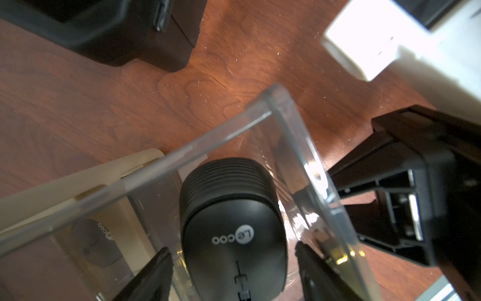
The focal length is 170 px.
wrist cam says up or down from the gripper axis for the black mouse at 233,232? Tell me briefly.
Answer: Should be up.
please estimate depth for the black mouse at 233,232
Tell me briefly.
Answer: 3.3 inches from the camera.
